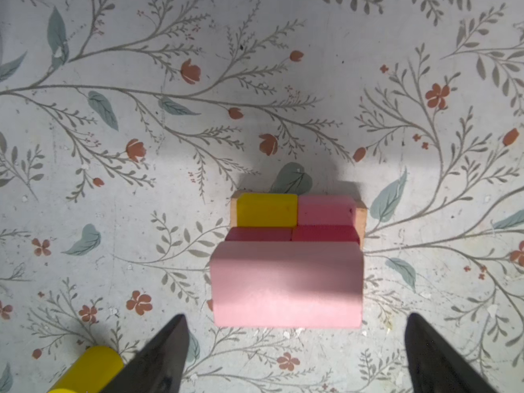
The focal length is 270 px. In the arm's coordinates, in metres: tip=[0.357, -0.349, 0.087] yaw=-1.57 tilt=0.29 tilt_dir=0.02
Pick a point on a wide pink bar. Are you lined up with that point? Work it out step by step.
Wide pink bar: pixel (286, 284)
Going straight down, the gripper lands at: (293, 308)
Gap right in the picture ≈ -0.003 m
Gap up in the picture ≈ 0.010 m
Picture right, in the arm's axes = (cos(yaw), sin(yaw)) = (cos(-1.57), sin(-1.57)) = (0.001, -1.000)
Picture up, in the arm's axes = (-sin(yaw), cos(yaw)) = (1.000, 0.001)
Move = gap right · picture right + gap up · picture up = -0.003 · (0.001, -1.000) + 0.010 · (1.000, 0.001) = (0.010, 0.003) m
Target = tip + move = (0.357, -0.349) + (0.010, 0.003) = (0.367, -0.346) m
Length of the move = √(0.010² + 0.003²) = 0.010 m
Lined up (within 0.02 m)? 0.010 < 0.02, so yes
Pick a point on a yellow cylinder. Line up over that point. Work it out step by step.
Yellow cylinder: pixel (83, 380)
Going straight down, the gripper lands at: (293, 308)
Gap right in the picture ≈ -0.126 m
Gap up in the picture ≈ -0.074 m
Picture right, in the arm's axes = (cos(yaw), sin(yaw)) = (cos(-1.57), sin(-1.57)) = (0.001, -1.000)
Picture up, in the arm's axes = (-sin(yaw), cos(yaw)) = (1.000, 0.001)
Move = gap right · picture right + gap up · picture up = -0.126 · (0.001, -1.000) + (-0.074) · (1.000, 0.001) = (-0.074, 0.126) m
Target = tip + move = (0.357, -0.349) + (-0.074, 0.126) = (0.283, -0.223) m
Length of the move = √((-0.074)² + 0.126²) = 0.146 m
Already lined up (within 0.02 m)? 0.146 ≥ 0.02, so no
